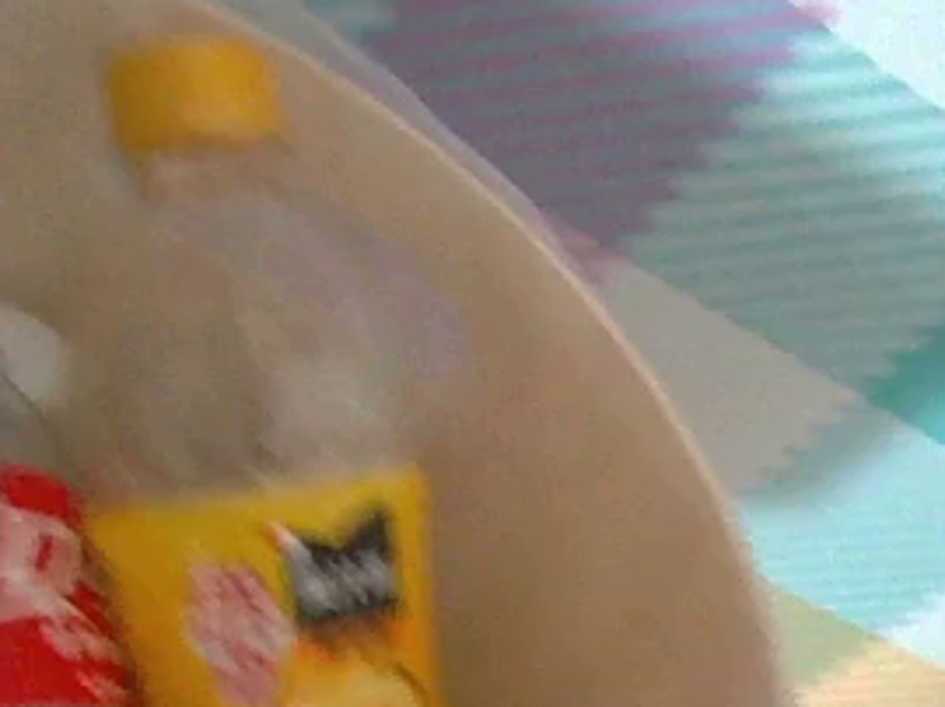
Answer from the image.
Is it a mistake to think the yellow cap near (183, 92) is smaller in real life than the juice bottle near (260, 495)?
no

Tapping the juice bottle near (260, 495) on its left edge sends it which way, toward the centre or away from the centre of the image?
toward the centre

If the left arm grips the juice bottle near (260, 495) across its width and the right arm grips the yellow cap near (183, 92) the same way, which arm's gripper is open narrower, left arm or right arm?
right arm

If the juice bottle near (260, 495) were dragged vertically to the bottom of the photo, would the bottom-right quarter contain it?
no

